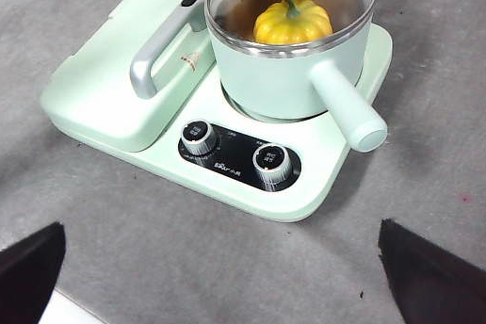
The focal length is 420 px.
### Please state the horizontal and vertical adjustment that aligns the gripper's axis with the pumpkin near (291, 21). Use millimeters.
right: 70; up: 23

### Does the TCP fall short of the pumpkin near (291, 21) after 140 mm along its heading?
Yes

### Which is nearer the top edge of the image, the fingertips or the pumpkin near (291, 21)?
The pumpkin near (291, 21)

